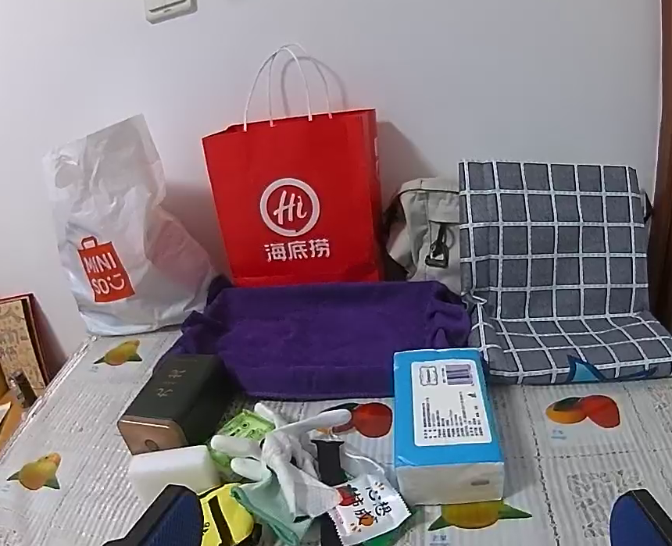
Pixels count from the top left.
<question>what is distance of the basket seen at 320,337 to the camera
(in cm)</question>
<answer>64.1 cm.</answer>
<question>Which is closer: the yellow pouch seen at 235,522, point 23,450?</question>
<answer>The yellow pouch seen at 235,522.</answer>
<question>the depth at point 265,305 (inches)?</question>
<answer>28.2 in.</answer>
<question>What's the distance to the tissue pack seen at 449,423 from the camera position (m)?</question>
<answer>0.387 m.</answer>
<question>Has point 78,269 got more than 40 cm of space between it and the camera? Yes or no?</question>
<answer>Yes.</answer>
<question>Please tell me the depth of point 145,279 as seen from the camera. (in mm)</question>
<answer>661 mm.</answer>
